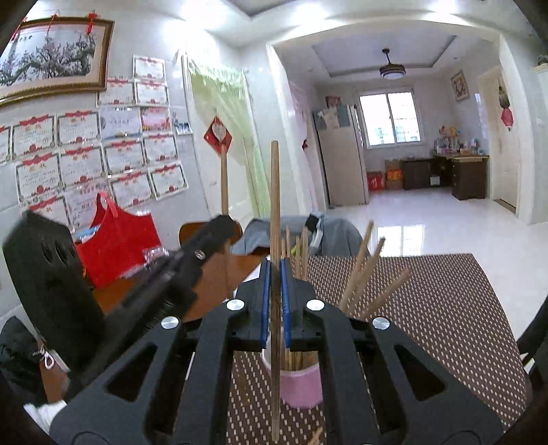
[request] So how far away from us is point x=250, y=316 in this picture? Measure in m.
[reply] 0.08m.
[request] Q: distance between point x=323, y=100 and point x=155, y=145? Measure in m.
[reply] 3.12m.
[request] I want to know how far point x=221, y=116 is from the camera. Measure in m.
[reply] 1.81m.
